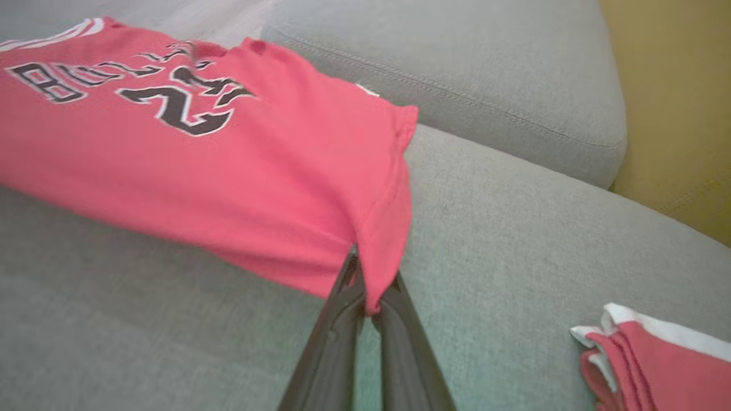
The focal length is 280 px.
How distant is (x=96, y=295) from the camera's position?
5.33 inches

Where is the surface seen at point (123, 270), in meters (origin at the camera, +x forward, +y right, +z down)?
(0.143, -0.127, 0.022)

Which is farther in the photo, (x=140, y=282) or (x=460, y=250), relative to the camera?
(x=460, y=250)

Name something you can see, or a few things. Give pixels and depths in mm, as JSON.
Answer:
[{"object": "garment", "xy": [228, 170], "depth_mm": 156}, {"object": "grey back cushion", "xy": [457, 69], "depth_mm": 348}]

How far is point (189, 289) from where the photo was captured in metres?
0.14

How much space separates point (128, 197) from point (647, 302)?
0.33 meters

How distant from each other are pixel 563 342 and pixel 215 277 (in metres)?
0.20

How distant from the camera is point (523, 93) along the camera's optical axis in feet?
1.12

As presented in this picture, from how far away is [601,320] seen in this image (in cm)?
17.0

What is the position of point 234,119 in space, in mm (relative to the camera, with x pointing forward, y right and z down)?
(183, -86, -71)

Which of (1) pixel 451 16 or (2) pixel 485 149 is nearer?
(2) pixel 485 149

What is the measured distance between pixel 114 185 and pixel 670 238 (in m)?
0.42

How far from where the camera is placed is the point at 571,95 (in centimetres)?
35.0

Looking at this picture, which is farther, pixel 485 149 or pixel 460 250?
pixel 485 149

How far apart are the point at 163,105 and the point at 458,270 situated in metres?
0.22

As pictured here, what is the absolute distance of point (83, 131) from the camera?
0.16 meters

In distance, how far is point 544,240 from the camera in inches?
7.84

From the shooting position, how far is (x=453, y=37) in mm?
366
